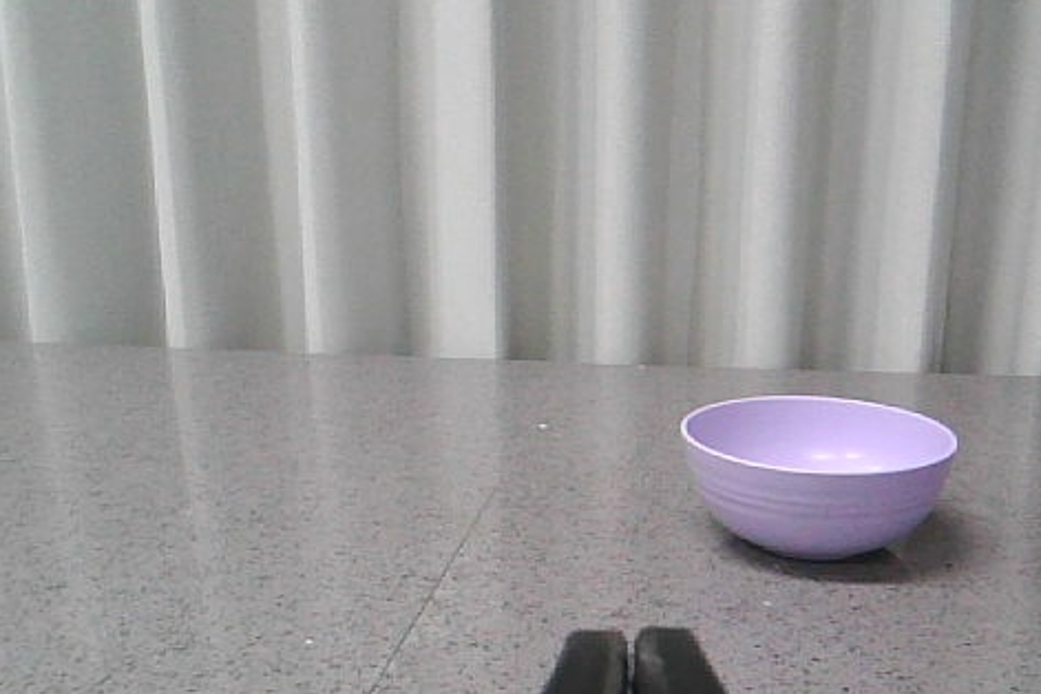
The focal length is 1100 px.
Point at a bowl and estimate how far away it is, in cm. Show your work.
Pixel: (807, 476)
Opposite edges: (695, 477), (947, 477)
Size in pixels = 947 - 695 = 252 px
Real size ≈ 11.6 cm
Distance from the camera = focal length × real size / size in pixels = 1100 × 11.6 / 252 = 50.6 cm
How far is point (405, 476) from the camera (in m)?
0.656
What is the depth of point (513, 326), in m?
0.970
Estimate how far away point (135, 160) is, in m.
0.979
